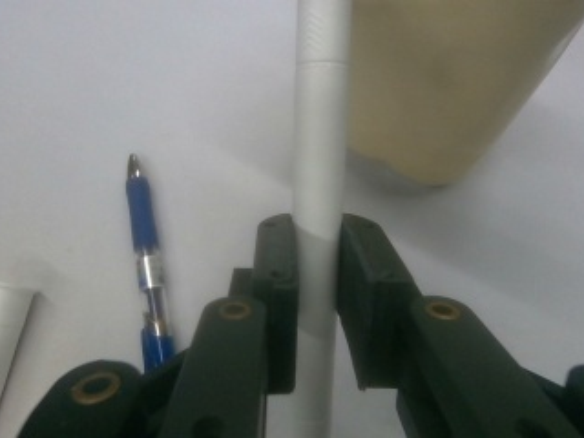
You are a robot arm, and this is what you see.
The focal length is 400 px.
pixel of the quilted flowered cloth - no quilted flowered cloth in view
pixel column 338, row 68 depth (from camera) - 8.5 centimetres
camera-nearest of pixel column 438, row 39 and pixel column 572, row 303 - pixel column 438, row 39
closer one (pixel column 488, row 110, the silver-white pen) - the silver-white pen
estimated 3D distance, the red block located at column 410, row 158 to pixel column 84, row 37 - no red block in this image
